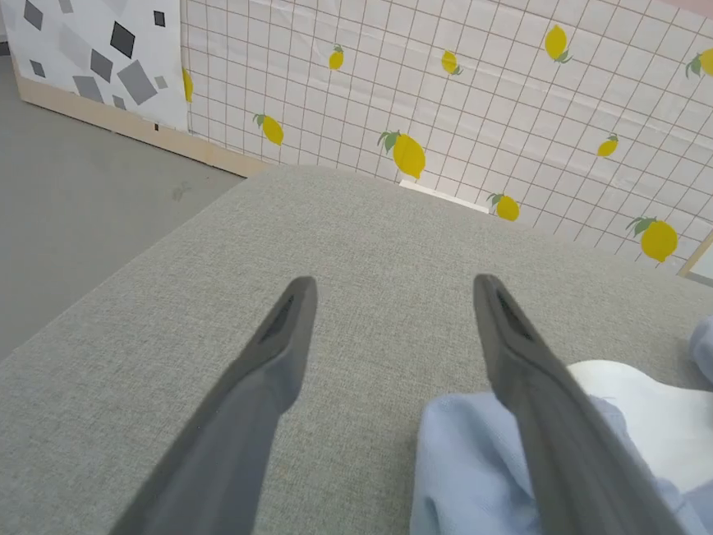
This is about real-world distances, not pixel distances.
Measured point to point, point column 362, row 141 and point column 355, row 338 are 707 millimeters apart.
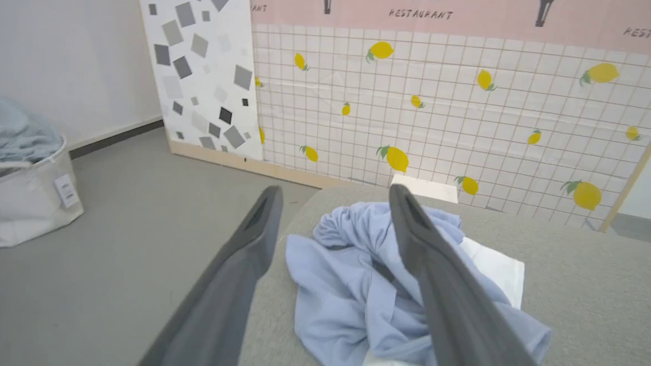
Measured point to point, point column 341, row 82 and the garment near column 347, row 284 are 740 millimeters apart.
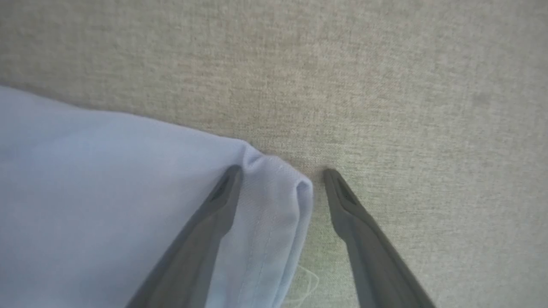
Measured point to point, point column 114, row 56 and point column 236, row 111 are 45 millimeters apart.
